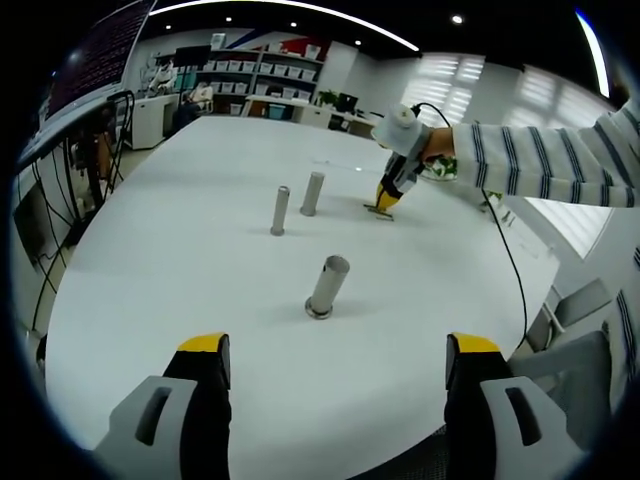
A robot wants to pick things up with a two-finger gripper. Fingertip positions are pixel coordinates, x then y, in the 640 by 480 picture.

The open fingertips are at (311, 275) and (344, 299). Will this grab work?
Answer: Yes

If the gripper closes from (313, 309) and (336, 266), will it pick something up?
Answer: Yes

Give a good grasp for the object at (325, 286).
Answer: [[307, 282], [346, 290]]

